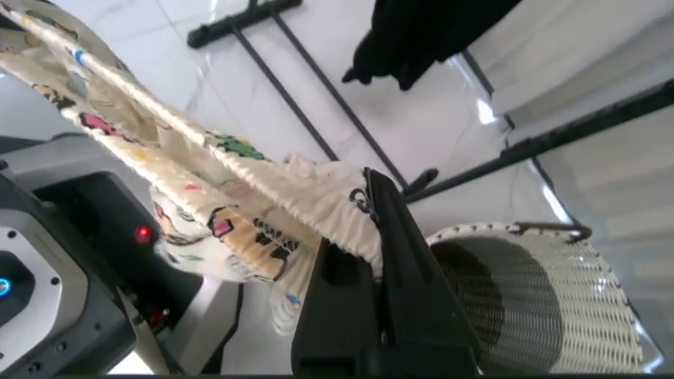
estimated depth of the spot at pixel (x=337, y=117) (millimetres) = 1041
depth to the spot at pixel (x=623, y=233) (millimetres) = 1148
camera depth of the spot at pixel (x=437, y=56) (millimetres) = 637
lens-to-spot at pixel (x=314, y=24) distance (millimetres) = 1096
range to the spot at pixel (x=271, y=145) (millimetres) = 945
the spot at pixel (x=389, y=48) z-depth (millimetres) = 615
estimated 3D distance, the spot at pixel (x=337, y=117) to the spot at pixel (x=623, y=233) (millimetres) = 1056
